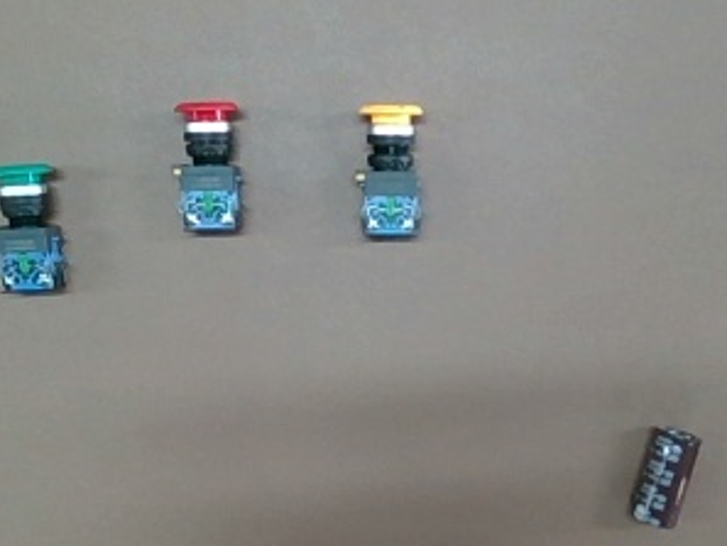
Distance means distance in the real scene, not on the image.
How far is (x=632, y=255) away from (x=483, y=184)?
108mm

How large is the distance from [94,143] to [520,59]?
0.904 feet

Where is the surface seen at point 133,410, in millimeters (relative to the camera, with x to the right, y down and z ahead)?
(-153, 91, 625)

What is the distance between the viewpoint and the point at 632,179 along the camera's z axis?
0.613m

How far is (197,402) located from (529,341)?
0.223 meters

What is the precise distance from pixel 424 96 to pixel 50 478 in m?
0.353

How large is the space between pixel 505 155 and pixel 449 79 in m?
0.060

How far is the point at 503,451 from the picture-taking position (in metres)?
0.625

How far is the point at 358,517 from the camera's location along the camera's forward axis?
0.629 metres

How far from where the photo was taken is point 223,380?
24.55 inches

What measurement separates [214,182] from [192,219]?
0.087ft

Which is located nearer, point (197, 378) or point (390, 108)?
point (390, 108)

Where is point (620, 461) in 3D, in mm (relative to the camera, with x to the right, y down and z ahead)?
(172, 127, 625)

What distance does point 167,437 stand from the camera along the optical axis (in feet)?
2.054

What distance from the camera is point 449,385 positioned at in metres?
0.623

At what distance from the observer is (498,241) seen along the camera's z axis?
617mm

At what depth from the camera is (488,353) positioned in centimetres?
62.1

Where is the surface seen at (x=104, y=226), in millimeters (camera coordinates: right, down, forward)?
(-167, -29, 618)

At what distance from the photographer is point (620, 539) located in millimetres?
628
